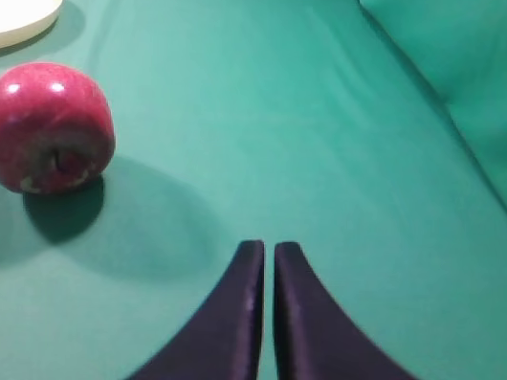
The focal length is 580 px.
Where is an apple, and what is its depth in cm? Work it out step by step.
Location: (45, 127)
Edges: (44, 62), (44, 193)
Span in the image = 193 - 62 = 131 px
Physical span ≈ 6.2 cm
Depth = focal length · physical span / span in the image = 580 · 6.2 / 131 = 27.5 cm
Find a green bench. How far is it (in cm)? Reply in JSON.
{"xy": [276, 112], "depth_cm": 40.7}
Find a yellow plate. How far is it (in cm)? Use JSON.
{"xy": [4, 7], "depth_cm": 48.0}
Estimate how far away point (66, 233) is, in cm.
28.5
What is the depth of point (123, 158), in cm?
33.9
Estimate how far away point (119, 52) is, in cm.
44.3
